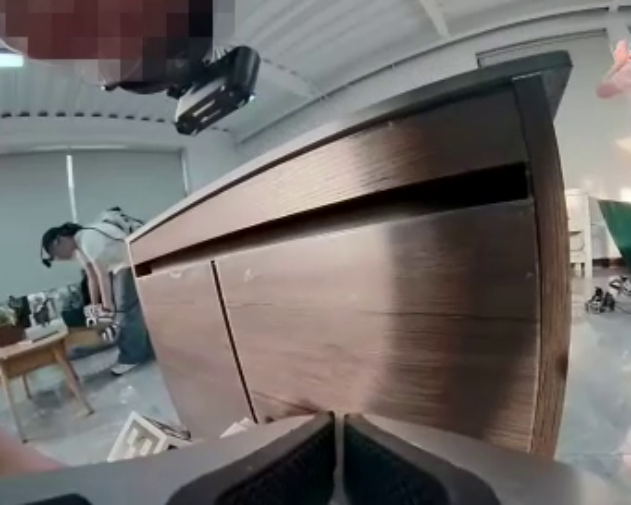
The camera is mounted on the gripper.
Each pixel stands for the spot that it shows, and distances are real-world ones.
> How distant is point column 195, row 431 from point column 378, row 78?
4.107 m
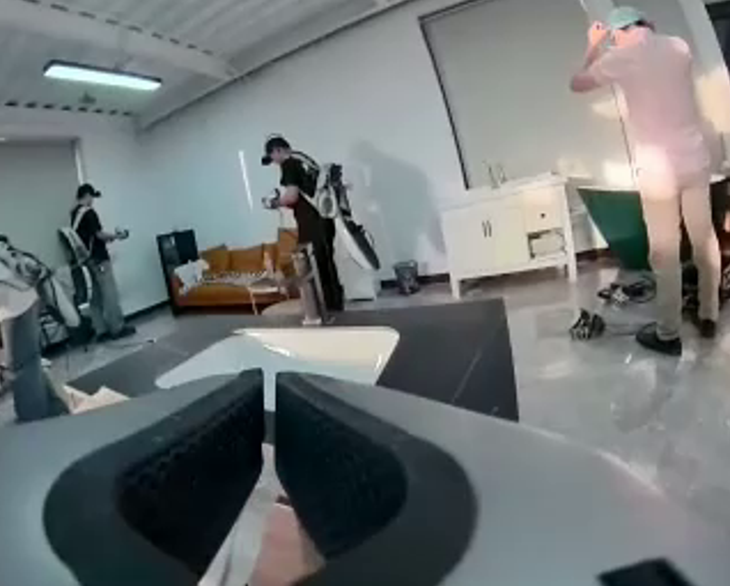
> How distant is point column 529, row 283 from point column 182, row 320?
3.692 m
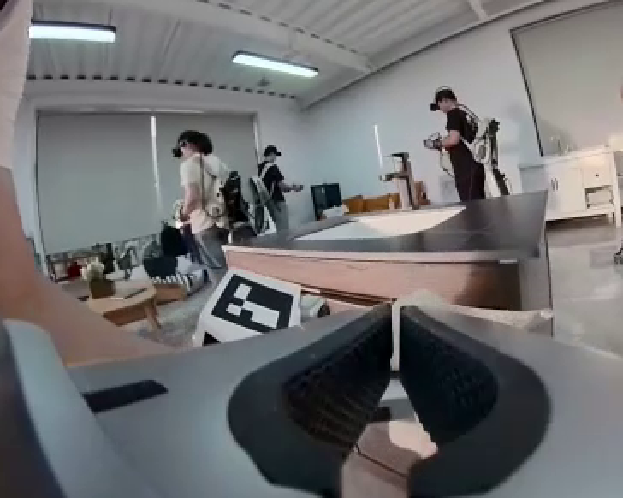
> How distant is point column 620, row 182 from point column 567, row 14?
2.261 m
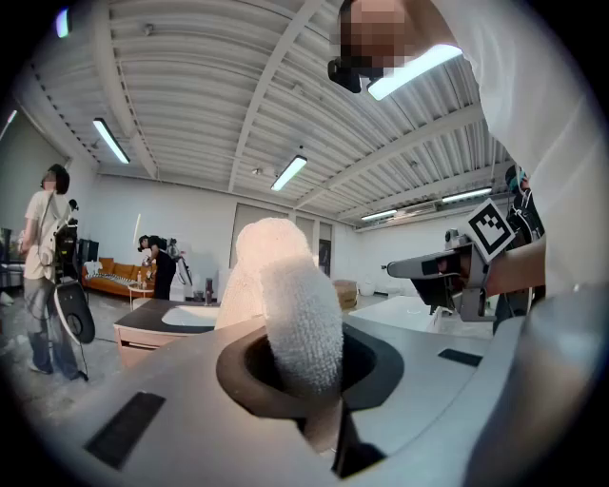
> How distant is point column 238, row 212 from point column 316, row 125?
2.985 m
